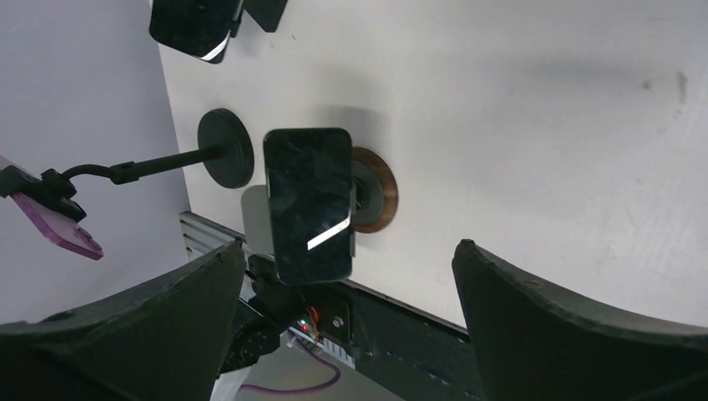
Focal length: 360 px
Query: With the picture turned half a revolution, where would the gripper lie relative to the purple phone at column 60, row 229, right or left?
Result: Left
Query: If this photo were printed on thin paper and viewed from the printed side, on which side would the purple phone at column 60, row 229 be: right or left?
Result: Left
